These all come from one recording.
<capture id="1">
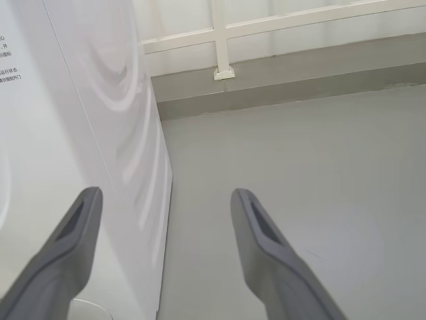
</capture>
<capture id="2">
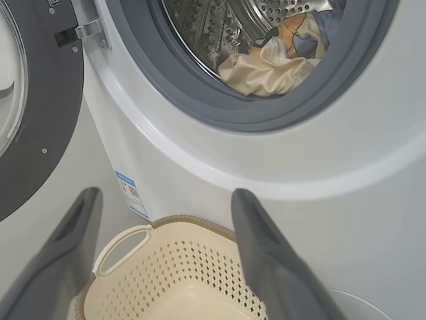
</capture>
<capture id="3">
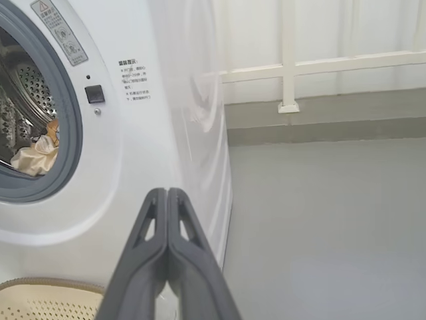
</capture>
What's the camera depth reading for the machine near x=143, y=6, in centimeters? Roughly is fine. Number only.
32
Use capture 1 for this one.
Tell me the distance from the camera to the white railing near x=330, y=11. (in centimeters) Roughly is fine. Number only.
121
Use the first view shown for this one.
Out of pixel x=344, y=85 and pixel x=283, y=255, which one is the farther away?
pixel x=344, y=85
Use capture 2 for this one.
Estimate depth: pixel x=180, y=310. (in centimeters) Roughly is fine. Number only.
55
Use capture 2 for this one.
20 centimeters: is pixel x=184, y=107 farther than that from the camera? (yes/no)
Yes
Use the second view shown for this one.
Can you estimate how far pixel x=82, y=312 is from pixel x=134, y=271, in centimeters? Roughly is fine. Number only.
12
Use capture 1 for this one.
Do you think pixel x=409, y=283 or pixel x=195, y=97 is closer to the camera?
pixel x=409, y=283
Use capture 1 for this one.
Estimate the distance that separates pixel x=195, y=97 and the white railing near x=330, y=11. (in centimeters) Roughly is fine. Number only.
55
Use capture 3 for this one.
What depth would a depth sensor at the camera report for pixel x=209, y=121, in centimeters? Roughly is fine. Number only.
62
